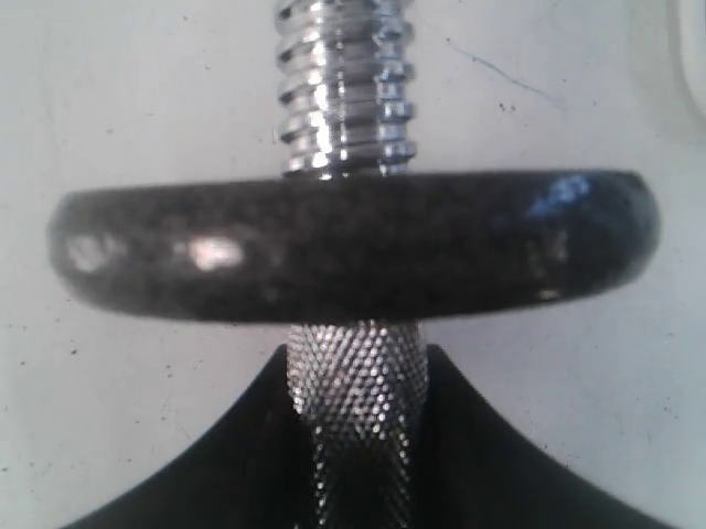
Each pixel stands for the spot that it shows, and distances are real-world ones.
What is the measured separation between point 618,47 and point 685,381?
113mm

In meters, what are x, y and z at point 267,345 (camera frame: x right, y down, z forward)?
(-0.022, 0.028, 0.146)

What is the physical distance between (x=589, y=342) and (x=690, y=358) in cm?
4.0

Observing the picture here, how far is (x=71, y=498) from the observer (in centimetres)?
13.6

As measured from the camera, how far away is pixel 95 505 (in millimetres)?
137

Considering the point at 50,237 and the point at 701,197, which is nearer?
the point at 50,237

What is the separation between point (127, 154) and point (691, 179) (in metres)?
0.174

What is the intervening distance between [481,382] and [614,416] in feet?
0.165

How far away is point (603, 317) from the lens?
0.177 metres

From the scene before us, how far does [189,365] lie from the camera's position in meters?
0.142

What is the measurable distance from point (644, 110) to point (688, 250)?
5.0cm

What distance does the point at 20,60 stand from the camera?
125mm

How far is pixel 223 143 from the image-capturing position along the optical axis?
139 millimetres

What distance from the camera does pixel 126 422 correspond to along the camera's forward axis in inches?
5.45

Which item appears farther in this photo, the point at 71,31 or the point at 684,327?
the point at 684,327

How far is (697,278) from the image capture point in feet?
0.610

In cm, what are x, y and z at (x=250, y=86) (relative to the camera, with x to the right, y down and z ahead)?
(-2.6, -3.9, 14.0)

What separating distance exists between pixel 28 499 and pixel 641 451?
182 mm

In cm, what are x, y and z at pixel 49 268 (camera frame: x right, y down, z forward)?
(-7.1, 0.7, 13.0)

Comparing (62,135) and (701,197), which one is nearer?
(62,135)

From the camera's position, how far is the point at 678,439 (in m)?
0.186
